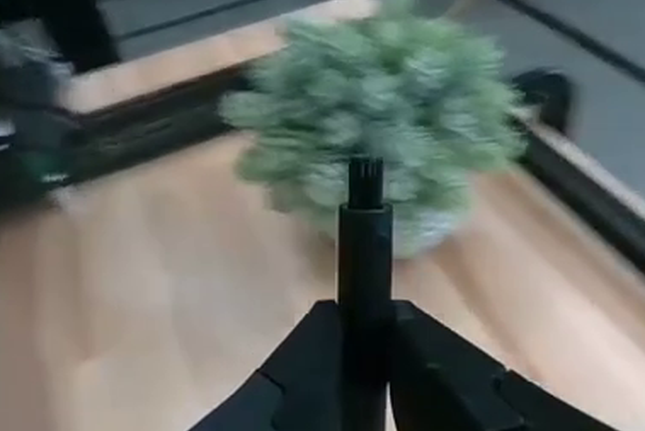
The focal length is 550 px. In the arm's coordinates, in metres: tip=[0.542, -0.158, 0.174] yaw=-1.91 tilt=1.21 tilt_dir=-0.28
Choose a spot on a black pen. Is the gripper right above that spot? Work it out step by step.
Black pen: at (363, 242)
Spot straight below the gripper: (371, 318)
Error right in the picture ≈ 0.001 m
Error up in the picture ≈ 0.003 m
Picture right, in the arm's axes = (cos(yaw), sin(yaw)) = (cos(-1.91), sin(-1.91)) = (-0.333, -0.943)
Picture up, in the arm's axes = (-sin(yaw), cos(yaw)) = (0.943, -0.333)
Move = error right × picture right + error up × picture up = 0.001 × (-0.333, -0.943) + 0.003 × (0.943, -0.333) = (0.002, -0.002) m
New position = tip + move = (0.542, -0.158) + (0.002, -0.002) = (0.544, -0.160) m
Distance to move = √(0.002² + (-0.002)²) = 0.003 m
Lined up (within 0.02 m)? 0.003 < 0.02, so yes
